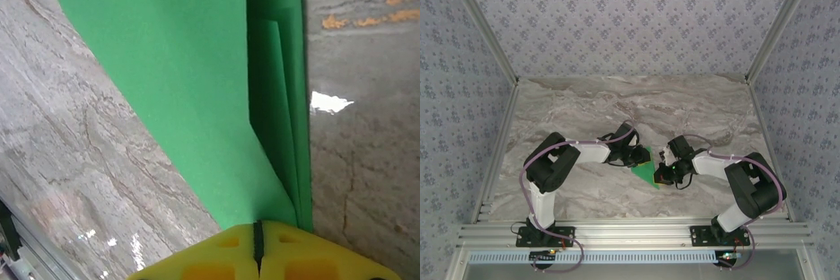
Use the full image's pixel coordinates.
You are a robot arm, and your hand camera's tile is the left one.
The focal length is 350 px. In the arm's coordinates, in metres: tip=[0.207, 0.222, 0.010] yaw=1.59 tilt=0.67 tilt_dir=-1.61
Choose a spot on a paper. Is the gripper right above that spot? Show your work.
Paper: at (173, 28)
Spot straight below the gripper: (265, 235)
Error right in the image ≈ -0.026 m
Error up in the image ≈ 0.054 m
Image right, in the arm's axes = (cos(yaw), sin(yaw)) = (cos(1.59), sin(1.59)) = (-0.019, 1.000)
Image up, in the arm's axes = (-sin(yaw), cos(yaw)) = (-1.000, -0.019)
Move = error right × image right + error up × image up = -0.026 × (-0.019, 1.000) + 0.054 × (-1.000, -0.019) = (-0.054, -0.027) m
Target = tip + move = (0.207, 0.222) + (-0.054, -0.027) = (0.153, 0.195) m
Length of the move = √((-0.054)² + (-0.027)²) = 0.060 m
Lined up (within 0.02 m)? 0.060 ≥ 0.02, so no
